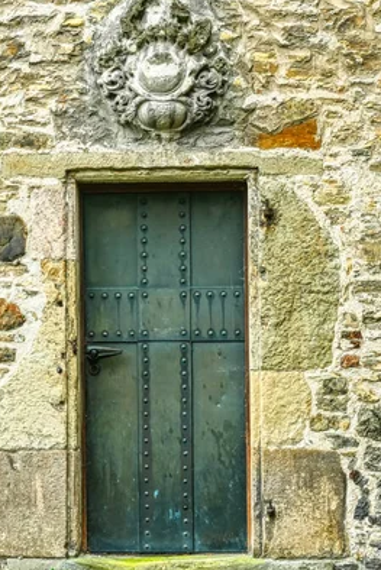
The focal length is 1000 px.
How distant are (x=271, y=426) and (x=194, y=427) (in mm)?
432

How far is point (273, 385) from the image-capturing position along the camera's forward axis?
16.0ft

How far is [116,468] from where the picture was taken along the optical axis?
509 cm

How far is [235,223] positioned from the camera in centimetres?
515

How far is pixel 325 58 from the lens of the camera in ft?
16.4

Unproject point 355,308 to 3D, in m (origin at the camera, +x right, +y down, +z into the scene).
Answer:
(0.81, 0.12, 4.93)

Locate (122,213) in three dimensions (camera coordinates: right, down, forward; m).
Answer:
(-0.35, -0.37, 5.14)

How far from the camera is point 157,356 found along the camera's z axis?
16.7 ft

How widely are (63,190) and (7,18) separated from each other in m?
0.90

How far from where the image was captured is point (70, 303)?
4918mm

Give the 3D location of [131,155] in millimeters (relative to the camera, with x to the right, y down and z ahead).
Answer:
(-293, -638, 4950)

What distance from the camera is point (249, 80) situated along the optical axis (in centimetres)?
497

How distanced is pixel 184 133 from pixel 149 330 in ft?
3.29

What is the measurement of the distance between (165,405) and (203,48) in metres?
1.79

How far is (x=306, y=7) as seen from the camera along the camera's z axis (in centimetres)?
498

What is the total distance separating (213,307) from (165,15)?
57.6 inches

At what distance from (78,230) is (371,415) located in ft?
5.62

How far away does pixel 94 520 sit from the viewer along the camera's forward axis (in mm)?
5082
